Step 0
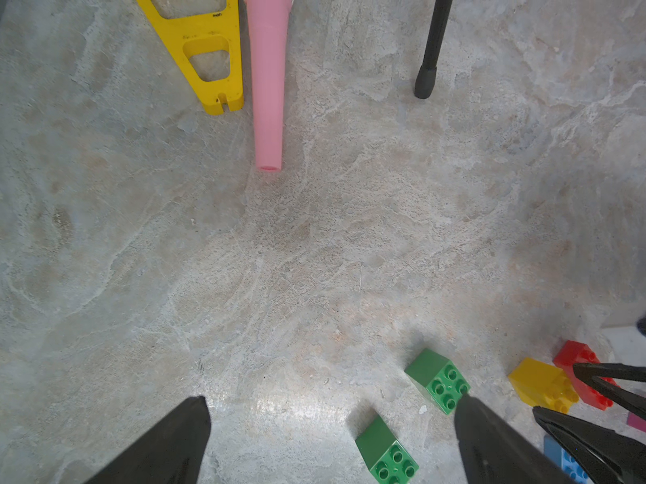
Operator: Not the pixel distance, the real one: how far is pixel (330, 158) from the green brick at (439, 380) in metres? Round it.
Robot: roughly 0.21 metres
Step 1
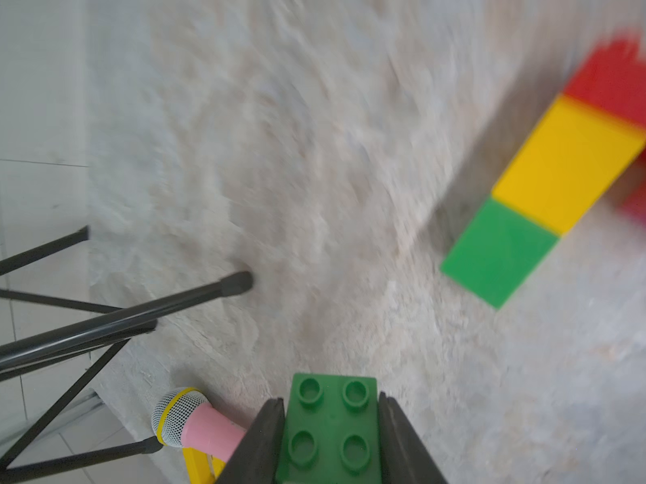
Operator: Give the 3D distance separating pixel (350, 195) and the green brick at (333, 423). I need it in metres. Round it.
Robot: roughly 0.13 metres
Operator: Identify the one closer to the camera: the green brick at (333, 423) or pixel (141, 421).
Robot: the green brick at (333, 423)
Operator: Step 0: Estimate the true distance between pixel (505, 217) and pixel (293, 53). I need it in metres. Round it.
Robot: roughly 0.26 metres
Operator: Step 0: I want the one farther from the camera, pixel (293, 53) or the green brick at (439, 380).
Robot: pixel (293, 53)
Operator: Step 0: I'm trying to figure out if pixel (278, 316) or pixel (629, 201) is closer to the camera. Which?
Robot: pixel (278, 316)
